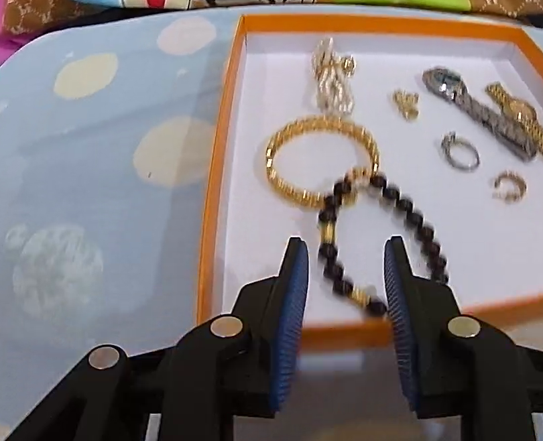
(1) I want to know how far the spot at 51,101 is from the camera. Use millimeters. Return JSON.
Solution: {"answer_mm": 250}
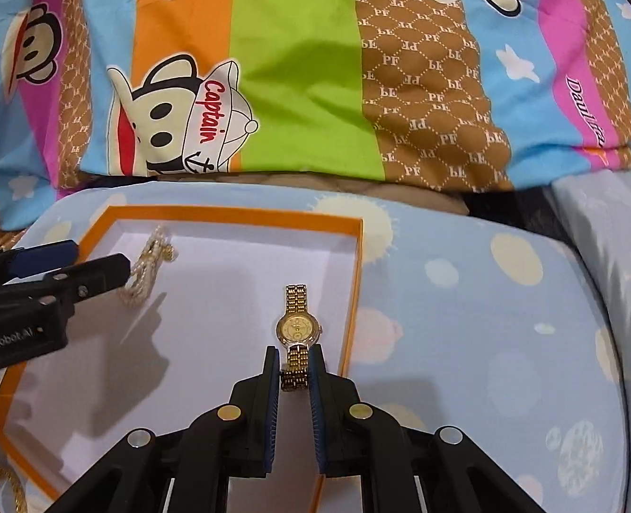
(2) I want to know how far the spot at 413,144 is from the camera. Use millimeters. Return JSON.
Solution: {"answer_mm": 277}
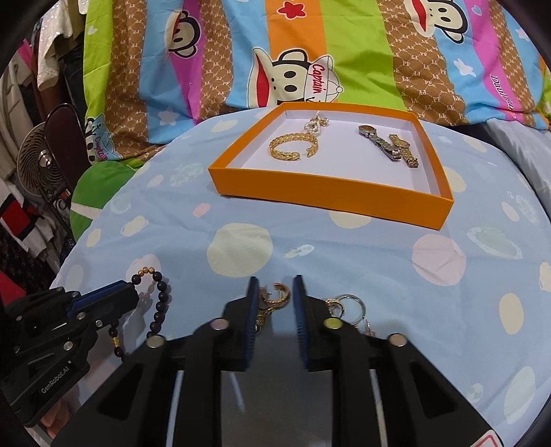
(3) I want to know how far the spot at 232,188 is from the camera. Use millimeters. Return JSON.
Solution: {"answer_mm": 190}
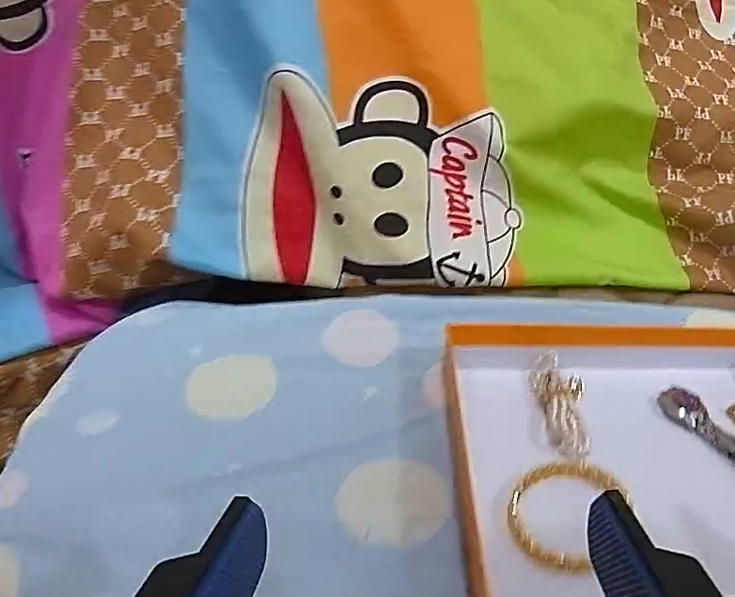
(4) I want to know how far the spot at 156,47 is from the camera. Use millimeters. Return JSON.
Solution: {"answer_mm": 426}
